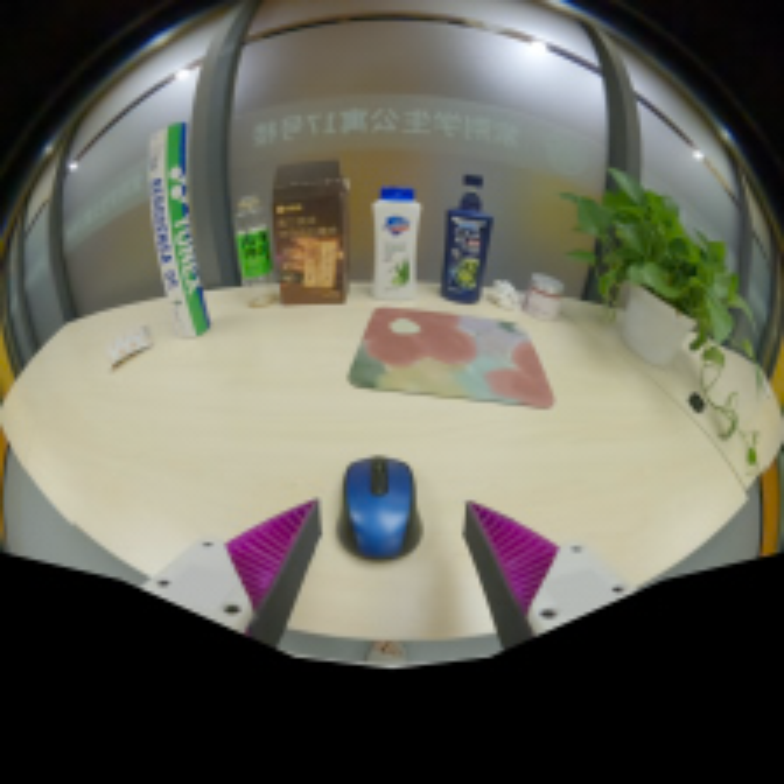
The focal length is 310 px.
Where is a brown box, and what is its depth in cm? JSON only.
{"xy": [309, 201], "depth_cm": 39.7}
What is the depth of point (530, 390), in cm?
35.4
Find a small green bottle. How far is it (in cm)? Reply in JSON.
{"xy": [253, 257], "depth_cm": 45.4}
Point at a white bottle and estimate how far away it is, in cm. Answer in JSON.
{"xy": [397, 215], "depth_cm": 42.9}
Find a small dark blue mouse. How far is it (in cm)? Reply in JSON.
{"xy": [379, 509], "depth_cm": 19.8}
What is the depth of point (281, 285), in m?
0.493
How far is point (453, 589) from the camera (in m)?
0.185
